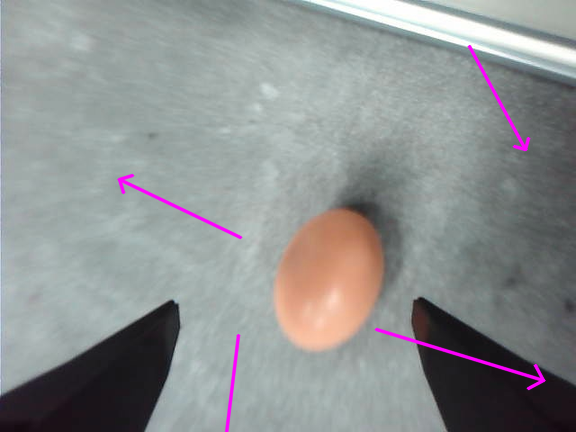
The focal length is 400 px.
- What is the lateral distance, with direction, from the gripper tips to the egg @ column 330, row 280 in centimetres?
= 1.3 to the right
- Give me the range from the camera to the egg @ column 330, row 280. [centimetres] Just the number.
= 15.7
